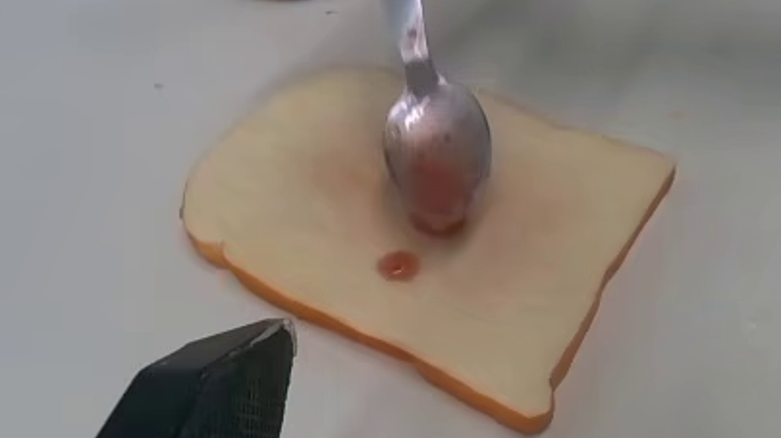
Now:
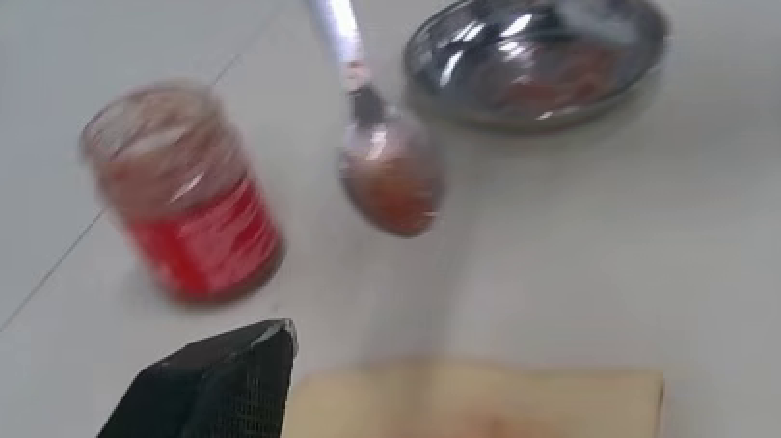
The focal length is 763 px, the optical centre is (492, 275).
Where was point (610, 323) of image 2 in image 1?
[644, 115]
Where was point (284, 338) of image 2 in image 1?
on the gripper
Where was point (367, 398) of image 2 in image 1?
[382, 96]
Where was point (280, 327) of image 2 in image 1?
on the gripper
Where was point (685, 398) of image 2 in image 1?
[691, 194]
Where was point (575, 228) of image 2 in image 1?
[644, 32]
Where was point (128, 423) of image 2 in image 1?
on the gripper
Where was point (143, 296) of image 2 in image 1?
out of view
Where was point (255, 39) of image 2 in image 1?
out of view
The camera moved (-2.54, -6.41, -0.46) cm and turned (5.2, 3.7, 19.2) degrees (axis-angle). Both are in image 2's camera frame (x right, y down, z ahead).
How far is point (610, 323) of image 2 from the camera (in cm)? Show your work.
Match in image 1: (644, 115)
Lens distortion: small
Without the rotation = (644, 115) rotated by (-5.2, -3.7, -19.2) degrees = (544, 154)
Parallax in y = 154 - 323 = -169 px
Pixels from centre = 154 - 275 = -121 px
Depth = (focal length * move down - pixels from centre * move ahead) / parallax = (763 * (-6.41) - (-121) * (-0.46)) / (-169) = (-4890.83 - 55.66) / (-169) = -4946.49 / (-169) = 29.3 cm
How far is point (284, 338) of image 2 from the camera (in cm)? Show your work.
Match in image 1: it moves with the camera, so can't triangulate
Depth by eye: about 9.9 cm
